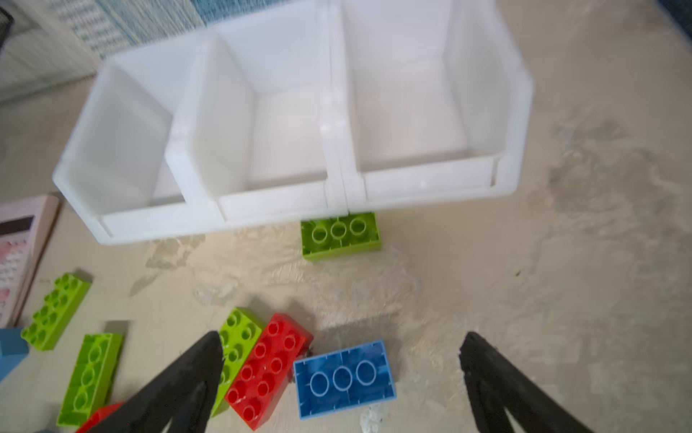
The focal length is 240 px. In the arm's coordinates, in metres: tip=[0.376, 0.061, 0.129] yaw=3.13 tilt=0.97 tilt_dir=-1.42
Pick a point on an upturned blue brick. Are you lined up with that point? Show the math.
Upturned blue brick: at (344, 378)
Where the gripper would land if it went straight down: (367, 351)
Error right in the image ~ -0.016 m
Error up in the image ~ -0.014 m
Image right, in the arm's axes = (cos(yaw), sin(yaw)) = (cos(3.13), sin(3.13)) = (-1.000, 0.012)
Image up, in the arm's axes = (-sin(yaw), cos(yaw)) = (-0.012, -1.000)
Move = error right * image right + error up * image up = -0.016 * (-1.000, 0.012) + (-0.014) * (-0.012, -1.000) = (0.016, 0.014) m
Goal = tip + move = (0.376, 0.061) + (0.016, 0.014) = (0.392, 0.075) m
Distance to move = sqrt(0.016**2 + 0.014**2) = 0.021 m
Lined up (within 0.02 m)? 0.021 >= 0.02, so no
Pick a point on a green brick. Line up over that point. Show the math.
Green brick: at (240, 348)
Where the gripper would land if it went straight down: (367, 351)
Error right in the image ~ -0.095 m
Error up in the image ~ 0.003 m
Image right, in the arm's axes = (cos(yaw), sin(yaw)) = (cos(3.13), sin(3.13)) = (-1.000, 0.012)
Image up, in the arm's axes = (-sin(yaw), cos(yaw)) = (-0.012, -1.000)
Move = error right * image right + error up * image up = -0.095 * (-1.000, 0.012) + 0.003 * (-0.012, -1.000) = (0.095, -0.004) m
Goal = tip + move = (0.376, 0.061) + (0.095, -0.004) = (0.471, 0.057) m
Distance to move = sqrt(0.095**2 + (-0.004)**2) = 0.095 m
Lined up to begin with (within 0.02 m)? 0.095 >= 0.02, so no
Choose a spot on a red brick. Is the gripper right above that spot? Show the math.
Red brick: at (267, 367)
Where the gripper would land if it went straight down: (367, 351)
Error right in the image ~ -0.073 m
Error up in the image ~ -0.009 m
Image right, in the arm's axes = (cos(yaw), sin(yaw)) = (cos(3.13), sin(3.13)) = (-1.000, 0.012)
Image up, in the arm's axes = (-sin(yaw), cos(yaw)) = (-0.012, -1.000)
Move = error right * image right + error up * image up = -0.073 * (-1.000, 0.012) + (-0.009) * (-0.012, -1.000) = (0.073, 0.008) m
Goal = tip + move = (0.376, 0.061) + (0.073, 0.008) = (0.449, 0.069) m
Distance to move = sqrt(0.073**2 + 0.008**2) = 0.073 m
Lined up (within 0.02 m)? 0.073 >= 0.02, so no
